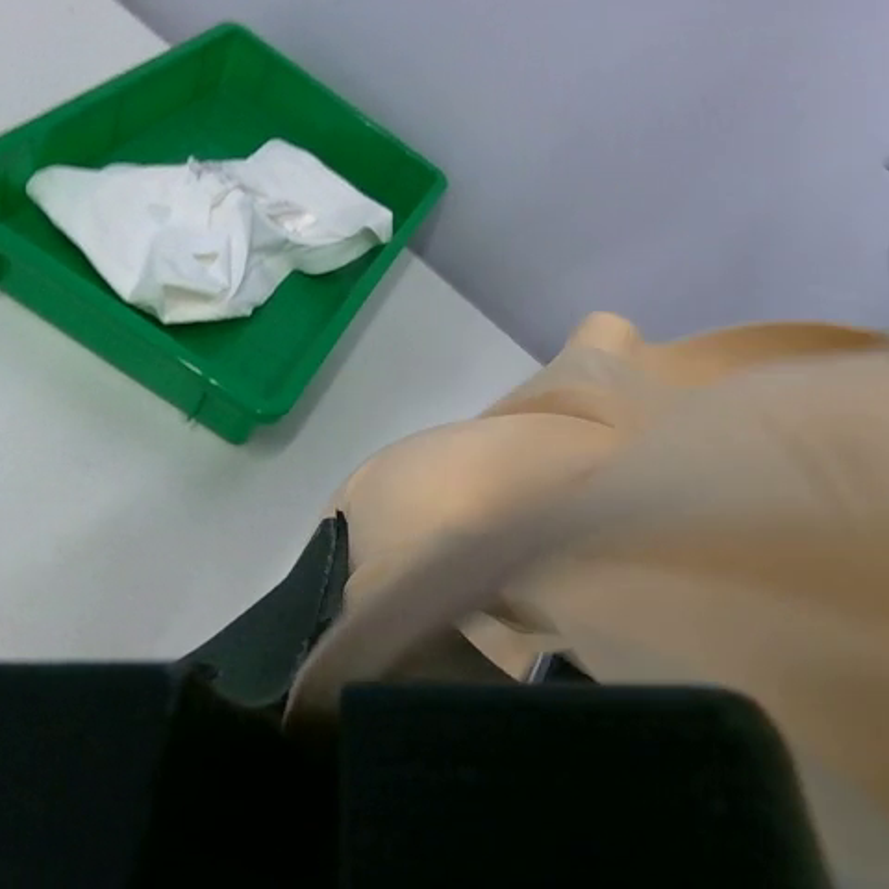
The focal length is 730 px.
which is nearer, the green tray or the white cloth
white cloth
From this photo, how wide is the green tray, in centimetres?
24.6
